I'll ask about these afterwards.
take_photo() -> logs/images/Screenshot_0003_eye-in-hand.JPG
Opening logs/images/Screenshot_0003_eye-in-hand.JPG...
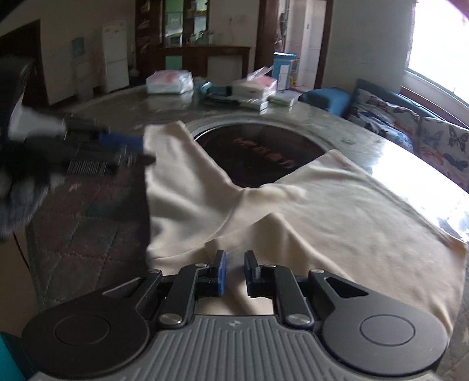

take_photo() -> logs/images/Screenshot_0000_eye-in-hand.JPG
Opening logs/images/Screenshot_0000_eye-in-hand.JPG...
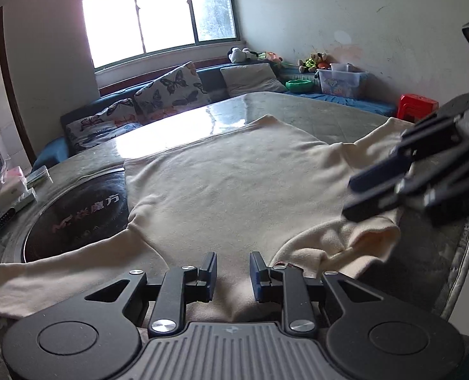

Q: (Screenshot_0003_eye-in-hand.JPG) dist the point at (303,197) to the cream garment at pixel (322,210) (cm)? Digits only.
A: 3.0
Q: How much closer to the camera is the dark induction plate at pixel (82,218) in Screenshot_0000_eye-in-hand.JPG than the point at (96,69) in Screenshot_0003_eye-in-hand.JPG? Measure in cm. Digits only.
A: 271.8
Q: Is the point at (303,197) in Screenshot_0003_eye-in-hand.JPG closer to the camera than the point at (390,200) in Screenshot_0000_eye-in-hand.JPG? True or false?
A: false
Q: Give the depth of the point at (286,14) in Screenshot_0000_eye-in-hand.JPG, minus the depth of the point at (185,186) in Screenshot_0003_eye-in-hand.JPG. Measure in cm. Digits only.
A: 181.8
